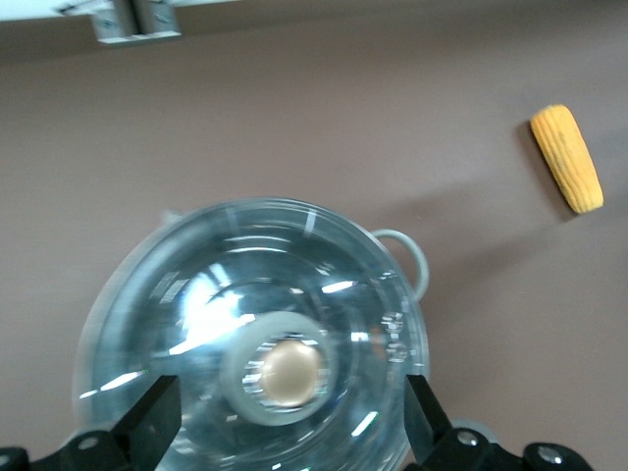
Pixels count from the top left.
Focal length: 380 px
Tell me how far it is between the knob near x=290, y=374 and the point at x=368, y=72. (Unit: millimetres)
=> 412 mm
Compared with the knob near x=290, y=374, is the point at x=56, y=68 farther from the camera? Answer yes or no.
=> yes
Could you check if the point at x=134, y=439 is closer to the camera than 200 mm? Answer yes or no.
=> yes
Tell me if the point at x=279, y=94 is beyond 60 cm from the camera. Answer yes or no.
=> no
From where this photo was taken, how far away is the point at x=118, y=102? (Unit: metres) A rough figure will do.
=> 0.40 m
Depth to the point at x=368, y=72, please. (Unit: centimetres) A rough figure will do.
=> 49 cm
